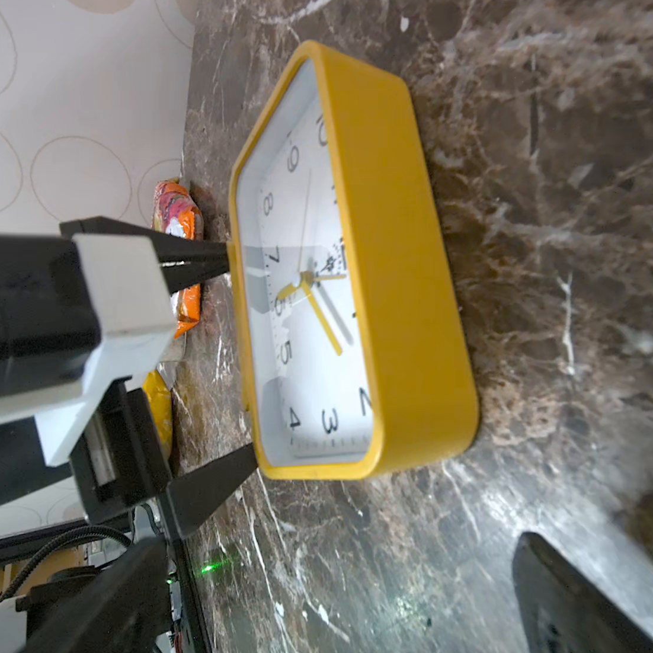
Exercise: find the lateral displacement from the fingertips to the yellow alarm clock at (330, 425).
Left: 0.4 cm.
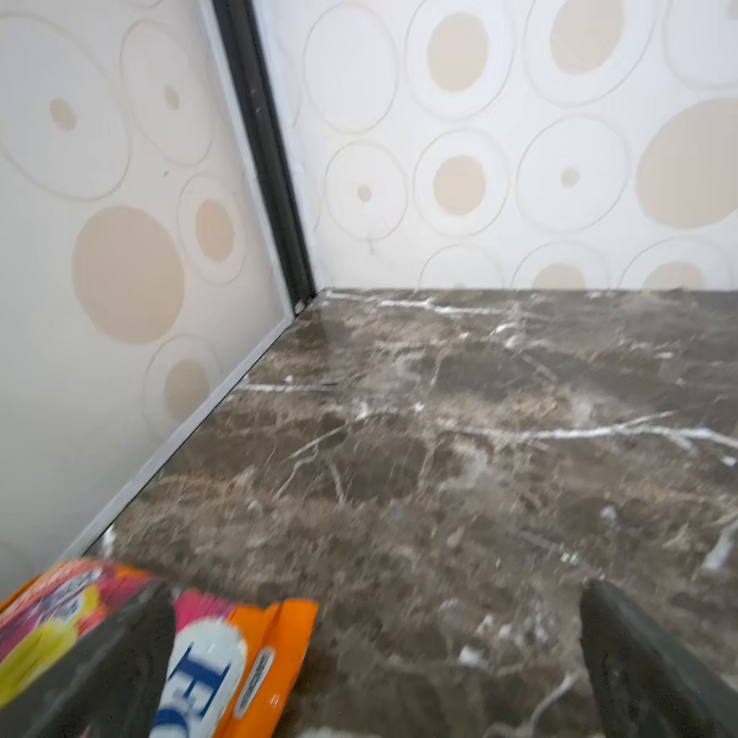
Exercise: find the lateral displacement from the fingertips to the colourful snack packet at (86, 595).
A. right: 13.6 cm
B. left: 13.6 cm
B. left: 13.6 cm
